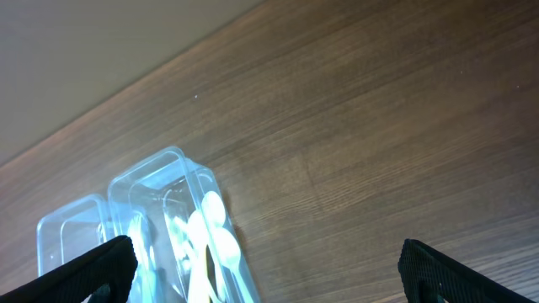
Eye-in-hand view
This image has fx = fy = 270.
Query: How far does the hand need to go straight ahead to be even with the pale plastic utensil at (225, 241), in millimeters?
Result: 246 mm
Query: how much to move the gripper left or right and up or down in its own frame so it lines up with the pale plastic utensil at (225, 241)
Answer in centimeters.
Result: Left: 6 cm, then down: 22 cm
